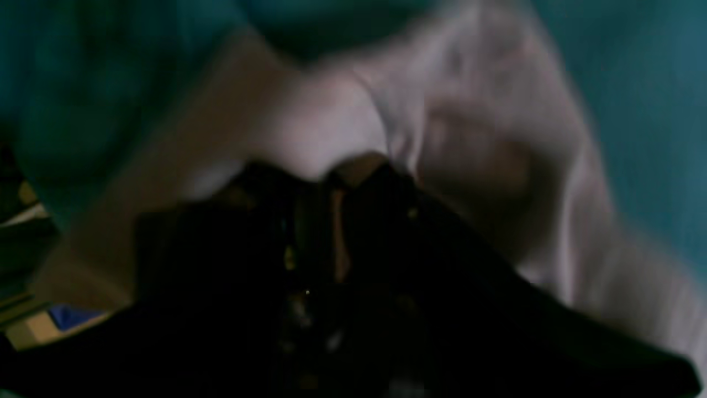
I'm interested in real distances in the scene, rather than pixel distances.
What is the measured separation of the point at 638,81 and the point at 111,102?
23.3cm

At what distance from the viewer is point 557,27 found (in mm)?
105

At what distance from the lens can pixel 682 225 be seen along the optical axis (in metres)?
0.11

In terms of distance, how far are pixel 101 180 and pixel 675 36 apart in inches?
10.38

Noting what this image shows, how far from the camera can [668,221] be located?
0.11 metres

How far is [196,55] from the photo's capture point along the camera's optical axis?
0.14m

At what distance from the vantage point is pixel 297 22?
12.8 centimetres

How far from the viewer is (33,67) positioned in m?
0.17

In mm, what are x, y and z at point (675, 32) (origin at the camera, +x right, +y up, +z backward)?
(105, 55, -97)

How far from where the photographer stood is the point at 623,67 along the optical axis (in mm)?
102

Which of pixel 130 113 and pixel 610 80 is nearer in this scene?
pixel 610 80

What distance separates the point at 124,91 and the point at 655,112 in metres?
0.23

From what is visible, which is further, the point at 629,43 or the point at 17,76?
the point at 17,76

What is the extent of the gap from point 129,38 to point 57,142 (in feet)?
0.26

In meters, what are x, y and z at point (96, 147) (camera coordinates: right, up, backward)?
(-0.143, 0.029, -0.166)

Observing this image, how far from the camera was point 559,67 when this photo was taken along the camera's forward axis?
0.11 m
